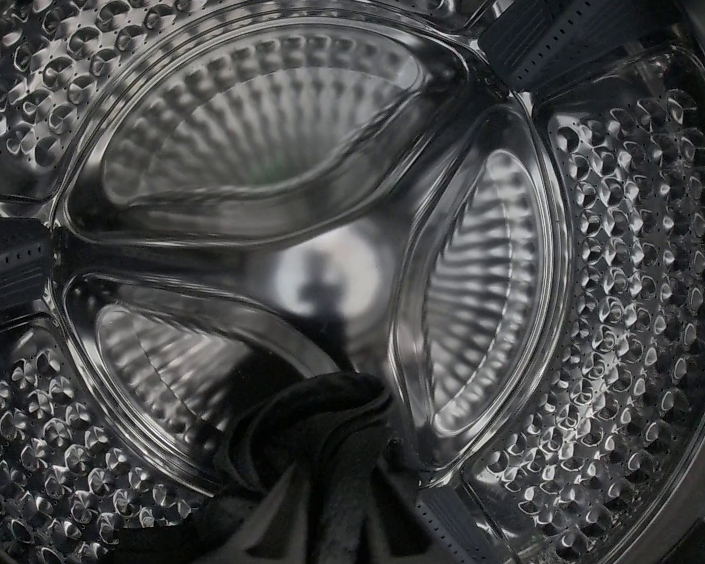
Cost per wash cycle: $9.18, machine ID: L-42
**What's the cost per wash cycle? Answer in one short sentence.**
The cost per wash cycle is $9.18.

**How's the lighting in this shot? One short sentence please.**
It's dim overall, with bright reflections off the shiny metal.

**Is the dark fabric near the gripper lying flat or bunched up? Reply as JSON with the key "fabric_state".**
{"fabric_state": "bunched up"}

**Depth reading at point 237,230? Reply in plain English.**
From the lens, point 237,230 is about 17 cm away.

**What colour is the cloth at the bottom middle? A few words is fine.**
Black or very dark grey

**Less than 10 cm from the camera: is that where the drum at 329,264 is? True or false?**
false

